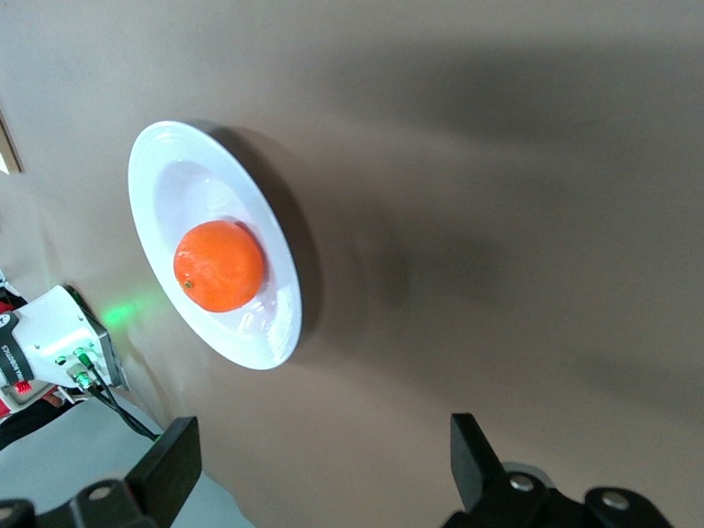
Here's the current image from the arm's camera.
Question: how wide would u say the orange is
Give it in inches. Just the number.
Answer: 2.7

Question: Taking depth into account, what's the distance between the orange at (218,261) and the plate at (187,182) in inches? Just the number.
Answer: 3.5

